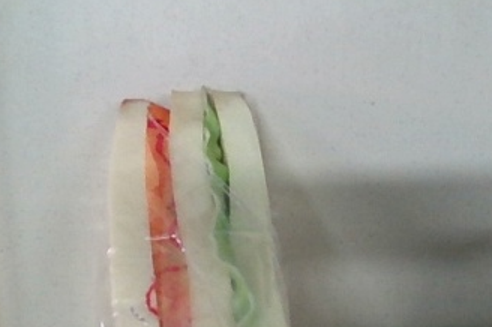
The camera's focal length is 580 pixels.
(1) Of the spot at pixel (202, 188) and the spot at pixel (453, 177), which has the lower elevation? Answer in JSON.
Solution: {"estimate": "spot at pixel (453, 177)"}
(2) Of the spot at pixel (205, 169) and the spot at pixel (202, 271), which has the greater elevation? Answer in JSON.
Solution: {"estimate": "spot at pixel (202, 271)"}
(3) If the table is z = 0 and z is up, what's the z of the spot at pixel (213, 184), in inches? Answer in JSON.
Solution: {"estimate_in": 2.2}
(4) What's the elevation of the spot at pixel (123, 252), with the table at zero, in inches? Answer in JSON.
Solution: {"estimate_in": 2.8}
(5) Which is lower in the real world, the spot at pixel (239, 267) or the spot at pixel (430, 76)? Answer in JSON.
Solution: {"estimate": "spot at pixel (430, 76)"}
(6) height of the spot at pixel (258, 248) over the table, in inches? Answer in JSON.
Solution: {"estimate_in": 2.6}
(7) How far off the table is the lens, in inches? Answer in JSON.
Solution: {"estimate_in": 8.5}
